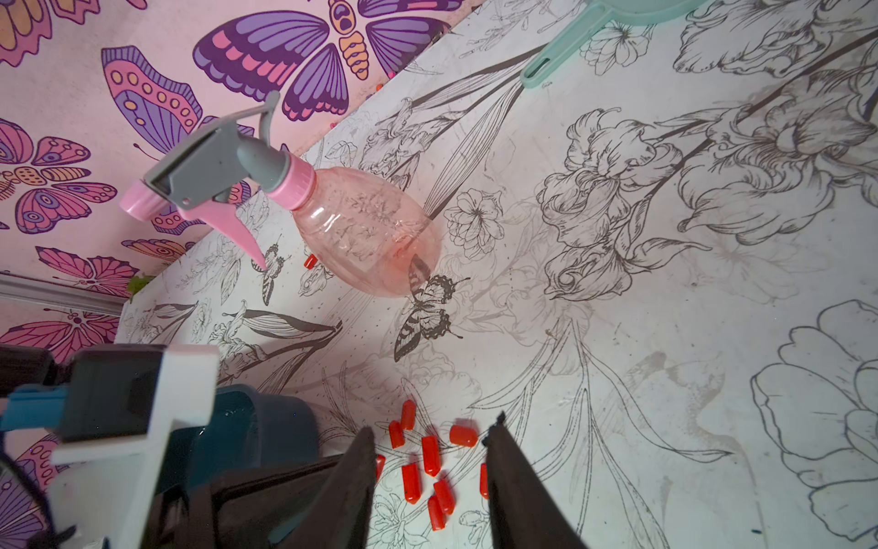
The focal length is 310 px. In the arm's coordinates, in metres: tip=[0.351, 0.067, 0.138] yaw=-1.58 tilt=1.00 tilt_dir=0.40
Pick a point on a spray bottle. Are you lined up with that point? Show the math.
Spray bottle: at (365, 238)
Going straight down, the gripper lands at: (537, 431)
Offset right in the image ~ -0.083 m
Offset up in the image ~ 0.113 m
Image right, in the arm's axes = (cos(yaw), sin(yaw)) = (cos(-1.58), sin(-1.58)) = (-0.009, -1.000)
Image up, in the arm's axes = (-sin(yaw), cos(yaw)) = (1.000, -0.009)
Move = offset right * image right + offset up * image up = -0.083 * (-0.009, -1.000) + 0.113 * (1.000, -0.009) = (0.114, 0.082) m
New position = tip + move = (0.351, 0.067) + (0.114, 0.082) = (0.465, 0.149) m
Length of the move = sqrt(0.114**2 + 0.082**2) = 0.140 m
Lined up (within 0.02 m)? 0.140 >= 0.02, so no
